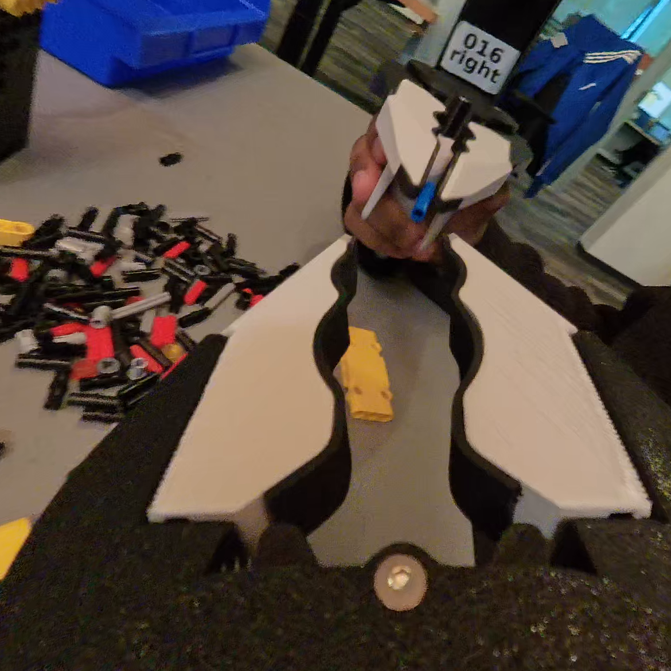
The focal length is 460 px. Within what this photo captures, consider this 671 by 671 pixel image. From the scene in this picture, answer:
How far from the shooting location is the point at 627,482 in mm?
64

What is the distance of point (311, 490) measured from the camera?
0.07 m

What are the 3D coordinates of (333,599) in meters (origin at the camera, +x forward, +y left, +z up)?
(0.054, -0.001, -0.028)

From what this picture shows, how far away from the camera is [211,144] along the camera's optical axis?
33.8 centimetres

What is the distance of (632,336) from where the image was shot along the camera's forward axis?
0.30 m

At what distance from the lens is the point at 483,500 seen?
0.239 feet

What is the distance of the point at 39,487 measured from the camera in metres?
0.17

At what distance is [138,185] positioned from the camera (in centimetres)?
27.8

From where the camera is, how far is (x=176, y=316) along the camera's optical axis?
0.761 ft

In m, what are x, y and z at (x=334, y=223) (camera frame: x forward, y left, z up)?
(0.346, -0.002, 0.087)

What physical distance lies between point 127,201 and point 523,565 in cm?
26.7

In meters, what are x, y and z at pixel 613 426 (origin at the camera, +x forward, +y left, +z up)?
(0.071, -0.046, -0.014)

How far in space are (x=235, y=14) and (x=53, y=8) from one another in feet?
0.50

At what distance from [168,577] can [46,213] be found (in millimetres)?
225

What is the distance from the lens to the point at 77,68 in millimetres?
320
